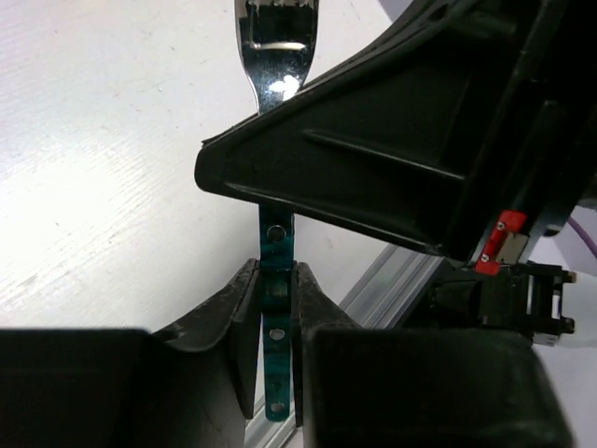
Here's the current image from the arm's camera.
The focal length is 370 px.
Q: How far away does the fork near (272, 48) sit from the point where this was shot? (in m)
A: That's 0.107 metres.
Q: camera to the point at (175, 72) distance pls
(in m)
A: Estimated at 0.354 metres.
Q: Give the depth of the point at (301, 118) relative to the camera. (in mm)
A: Depth: 109 millimetres.
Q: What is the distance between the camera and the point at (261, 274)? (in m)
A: 0.129 metres or so.
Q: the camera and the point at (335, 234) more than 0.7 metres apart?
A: No
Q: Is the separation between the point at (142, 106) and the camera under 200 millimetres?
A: No
